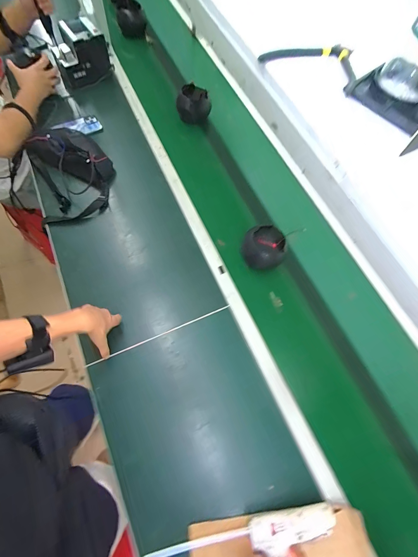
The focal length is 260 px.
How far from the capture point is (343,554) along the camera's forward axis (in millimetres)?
532

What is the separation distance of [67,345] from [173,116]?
1276 mm

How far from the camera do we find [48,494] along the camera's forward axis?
355mm

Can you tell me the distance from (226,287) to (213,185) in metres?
1.088

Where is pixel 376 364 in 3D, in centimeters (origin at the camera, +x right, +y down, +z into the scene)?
(45.6, 23.4, 71.0)

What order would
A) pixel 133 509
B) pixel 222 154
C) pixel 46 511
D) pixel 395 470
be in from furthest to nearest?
pixel 222 154, pixel 395 470, pixel 133 509, pixel 46 511

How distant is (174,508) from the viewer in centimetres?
54.5

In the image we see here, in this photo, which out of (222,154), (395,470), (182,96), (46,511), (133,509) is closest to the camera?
(46,511)

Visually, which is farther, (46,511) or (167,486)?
(167,486)

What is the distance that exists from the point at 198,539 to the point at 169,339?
403 millimetres

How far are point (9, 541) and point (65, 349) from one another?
1.103 m

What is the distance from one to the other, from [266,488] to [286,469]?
59 mm

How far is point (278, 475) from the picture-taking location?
57.6 centimetres

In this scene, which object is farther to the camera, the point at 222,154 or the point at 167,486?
the point at 222,154

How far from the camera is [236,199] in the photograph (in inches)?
66.19

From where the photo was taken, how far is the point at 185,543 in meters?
0.517

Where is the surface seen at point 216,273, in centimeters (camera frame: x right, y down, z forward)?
(2.2, -1.4, 75.4)

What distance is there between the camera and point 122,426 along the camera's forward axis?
1.950ft

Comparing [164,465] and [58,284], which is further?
[58,284]

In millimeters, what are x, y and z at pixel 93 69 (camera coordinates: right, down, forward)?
(-452, -816, 1014)

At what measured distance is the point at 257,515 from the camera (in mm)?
533

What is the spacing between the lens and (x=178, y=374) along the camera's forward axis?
649 mm

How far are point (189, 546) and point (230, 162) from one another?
5.203 feet
